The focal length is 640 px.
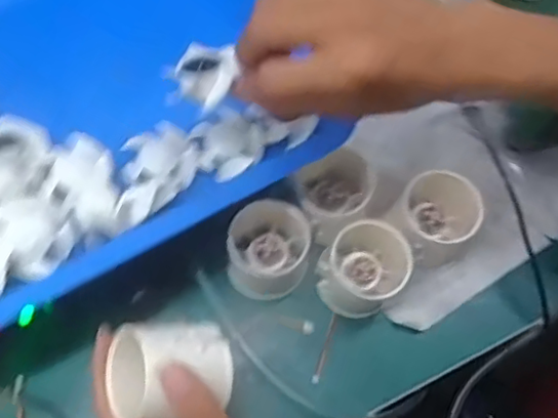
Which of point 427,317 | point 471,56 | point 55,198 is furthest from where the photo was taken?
point 427,317

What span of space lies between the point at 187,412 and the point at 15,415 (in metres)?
0.147

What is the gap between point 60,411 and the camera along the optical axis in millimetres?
412

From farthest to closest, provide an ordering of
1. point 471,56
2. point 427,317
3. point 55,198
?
point 427,317
point 55,198
point 471,56

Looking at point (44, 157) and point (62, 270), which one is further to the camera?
point (44, 157)

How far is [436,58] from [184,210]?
160mm

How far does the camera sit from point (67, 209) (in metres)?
0.376

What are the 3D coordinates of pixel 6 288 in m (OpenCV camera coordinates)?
(-0.149, 0.044, 0.348)

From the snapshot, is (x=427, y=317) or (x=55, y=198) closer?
(x=55, y=198)

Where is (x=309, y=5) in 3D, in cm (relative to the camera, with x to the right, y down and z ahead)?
(1.4, -9.6, 30.4)

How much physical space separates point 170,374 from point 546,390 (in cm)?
62.3

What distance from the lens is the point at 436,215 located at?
1.443 ft

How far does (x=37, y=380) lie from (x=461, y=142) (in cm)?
34.4

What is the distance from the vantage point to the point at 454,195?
1.534 ft

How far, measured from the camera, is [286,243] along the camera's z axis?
442 millimetres

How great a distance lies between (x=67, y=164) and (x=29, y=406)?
0.159 meters

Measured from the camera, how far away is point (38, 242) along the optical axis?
1.171ft

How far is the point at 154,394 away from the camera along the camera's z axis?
326 millimetres

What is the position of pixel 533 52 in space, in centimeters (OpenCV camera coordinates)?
(13.2, -8.1, 33.6)

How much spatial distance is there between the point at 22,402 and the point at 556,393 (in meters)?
0.642

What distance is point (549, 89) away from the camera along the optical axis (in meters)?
0.344

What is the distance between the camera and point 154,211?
0.364 m

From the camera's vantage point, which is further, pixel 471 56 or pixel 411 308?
pixel 411 308
